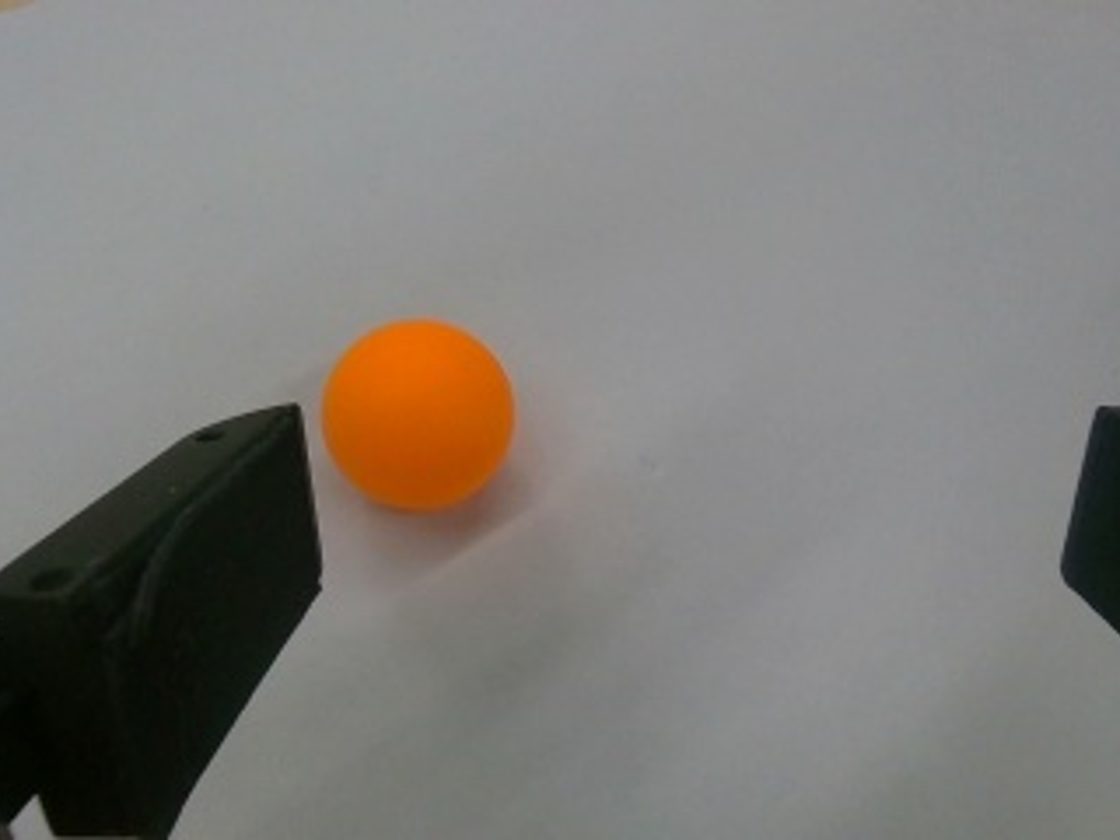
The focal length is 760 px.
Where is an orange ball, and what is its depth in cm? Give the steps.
Location: (414, 404)
Edge pixels: (323, 414), (512, 414)
Apparent span = 512 - 323 = 189 px
True span ≈ 3.8 cm
Depth = focal length × true span / apparent span = 760 × 3.8 / 189 = 15.3 cm
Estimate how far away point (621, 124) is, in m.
0.248
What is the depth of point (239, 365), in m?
0.191
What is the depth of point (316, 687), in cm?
15.4
